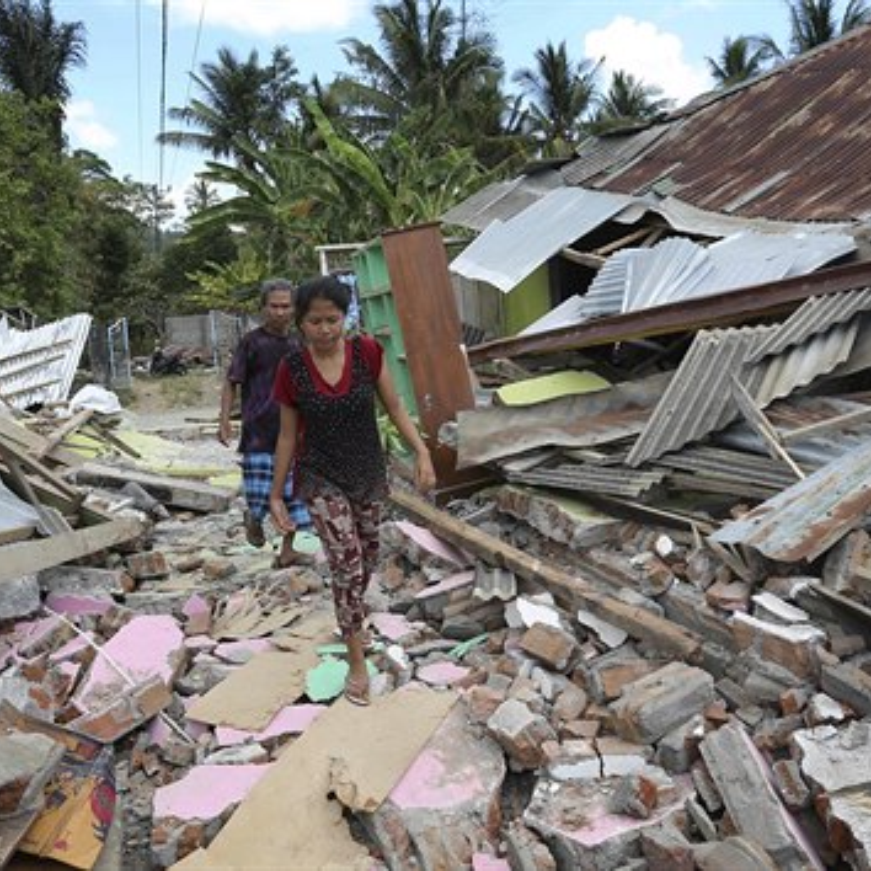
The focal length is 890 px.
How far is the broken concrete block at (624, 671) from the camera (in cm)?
298.2
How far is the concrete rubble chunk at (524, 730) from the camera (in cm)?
271.9
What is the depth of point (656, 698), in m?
2.699
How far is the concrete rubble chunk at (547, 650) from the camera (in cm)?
321.5
